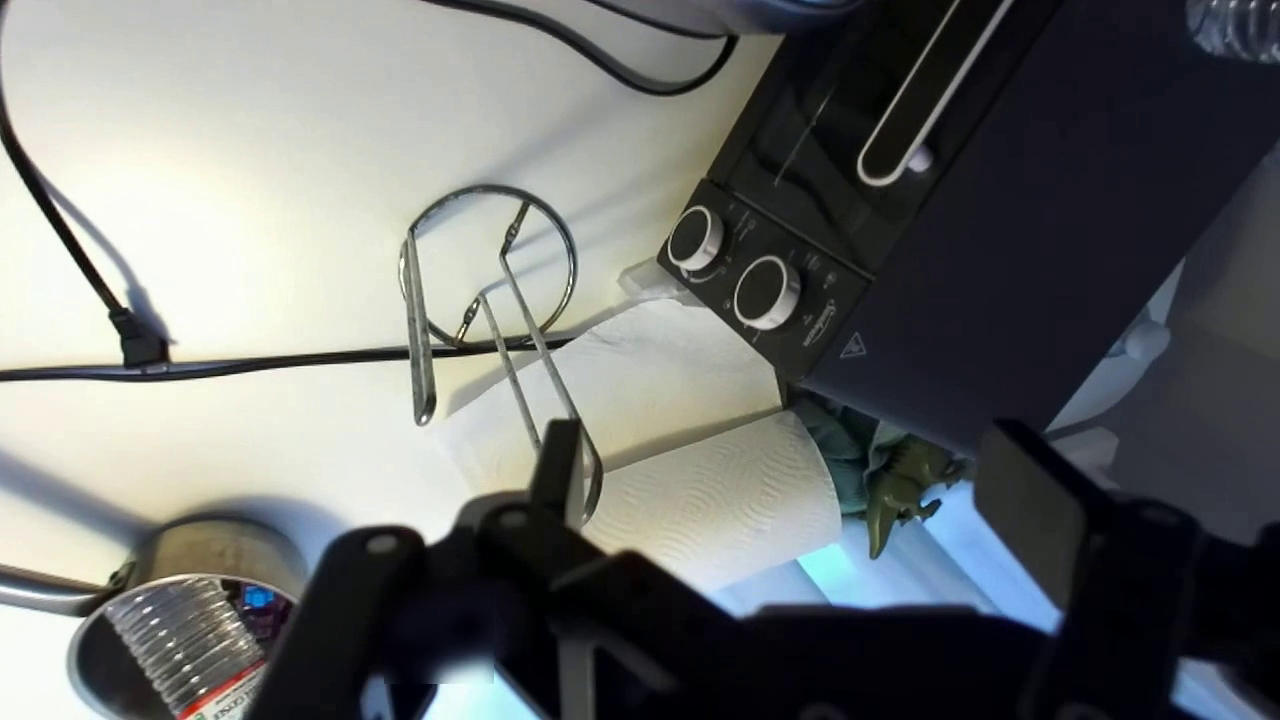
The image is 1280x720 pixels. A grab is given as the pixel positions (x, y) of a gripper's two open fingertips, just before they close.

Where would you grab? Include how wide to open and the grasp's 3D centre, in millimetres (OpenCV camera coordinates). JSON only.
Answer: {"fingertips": [[103, 337], [180, 332]], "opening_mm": 42, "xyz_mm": [-319, -19, 468]}

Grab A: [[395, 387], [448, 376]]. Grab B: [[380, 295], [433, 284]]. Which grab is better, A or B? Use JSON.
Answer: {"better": "A", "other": "misses"}

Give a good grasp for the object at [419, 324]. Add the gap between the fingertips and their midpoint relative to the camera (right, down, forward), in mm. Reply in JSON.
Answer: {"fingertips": [[383, 384], [444, 350]], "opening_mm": 39, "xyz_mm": [-129, 2, 413]}

